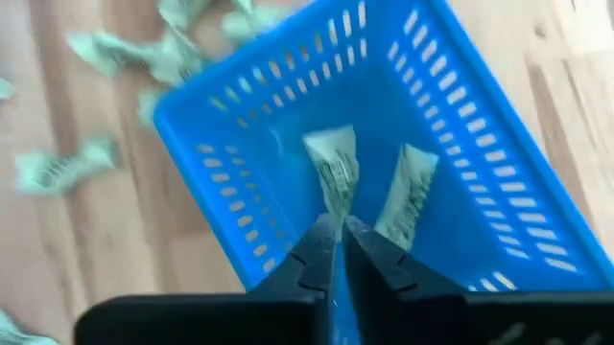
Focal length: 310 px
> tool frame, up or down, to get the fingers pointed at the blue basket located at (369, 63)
up
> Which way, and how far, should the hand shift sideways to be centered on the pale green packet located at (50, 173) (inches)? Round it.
6 left
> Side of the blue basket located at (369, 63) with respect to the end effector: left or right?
right
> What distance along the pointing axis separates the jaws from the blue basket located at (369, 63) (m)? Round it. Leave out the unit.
0.07
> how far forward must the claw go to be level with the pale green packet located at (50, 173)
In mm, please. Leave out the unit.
64
